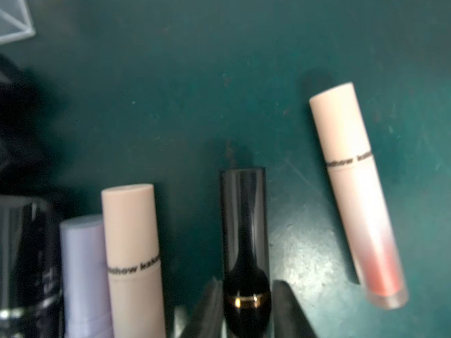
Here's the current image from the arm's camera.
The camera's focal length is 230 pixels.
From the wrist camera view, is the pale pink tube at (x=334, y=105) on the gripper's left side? no
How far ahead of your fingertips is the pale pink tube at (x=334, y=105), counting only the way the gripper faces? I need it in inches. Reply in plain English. The forward offset of the pale pink tube at (x=334, y=105) from the gripper's fingertips along the gripper's pointing direction is 1.3 inches.
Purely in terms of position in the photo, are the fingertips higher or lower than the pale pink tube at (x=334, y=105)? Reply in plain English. In the photo, the fingertips appear lower than the pale pink tube at (x=334, y=105).
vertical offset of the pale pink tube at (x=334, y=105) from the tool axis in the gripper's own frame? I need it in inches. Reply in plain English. In gripper coordinates, the vertical correction needed to align with the pale pink tube at (x=334, y=105) is 2.6 inches up.
